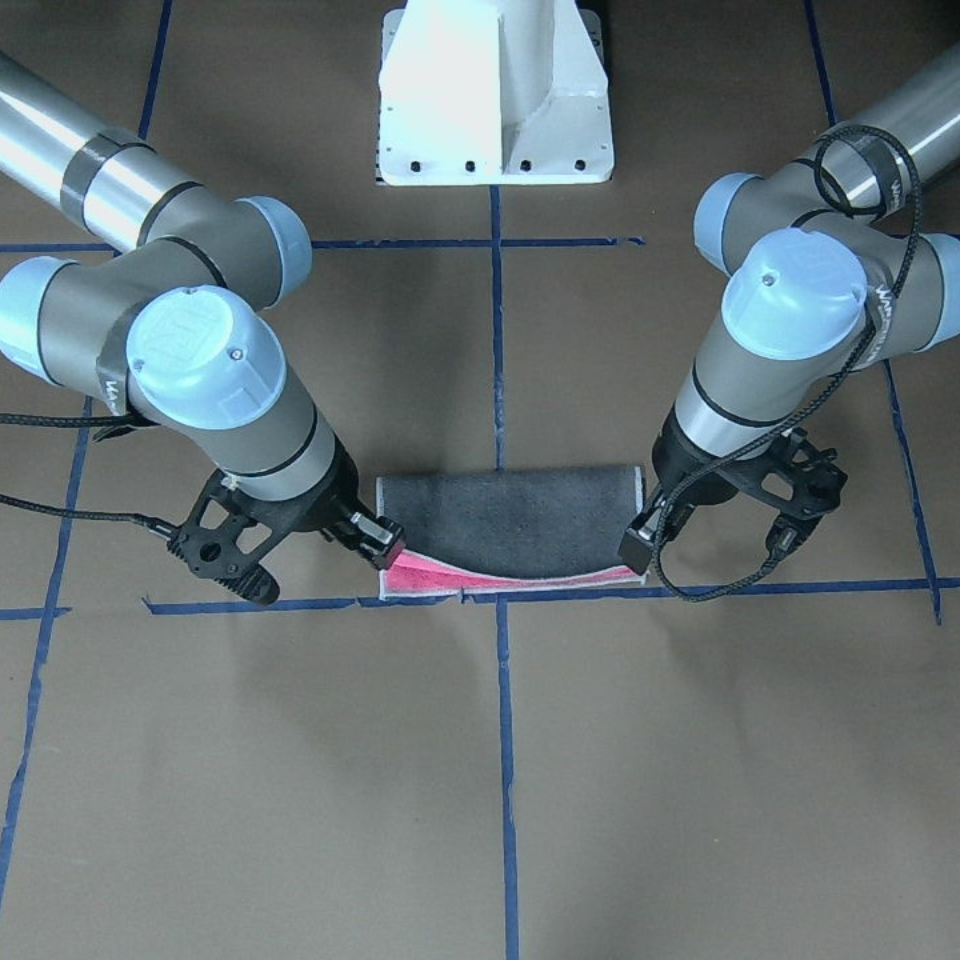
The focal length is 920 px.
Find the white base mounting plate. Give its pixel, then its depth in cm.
(471, 91), 100.7 cm
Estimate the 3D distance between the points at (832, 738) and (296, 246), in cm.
59.7
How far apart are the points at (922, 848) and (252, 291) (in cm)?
68.3
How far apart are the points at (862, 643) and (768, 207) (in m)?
0.395
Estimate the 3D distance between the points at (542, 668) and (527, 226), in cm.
48.8
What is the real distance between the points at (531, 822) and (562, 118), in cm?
75.9
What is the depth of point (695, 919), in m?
0.731
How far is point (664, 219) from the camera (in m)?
1.016
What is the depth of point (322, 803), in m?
0.755
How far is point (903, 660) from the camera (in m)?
0.824
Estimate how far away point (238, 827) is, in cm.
74.8
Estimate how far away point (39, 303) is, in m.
0.553
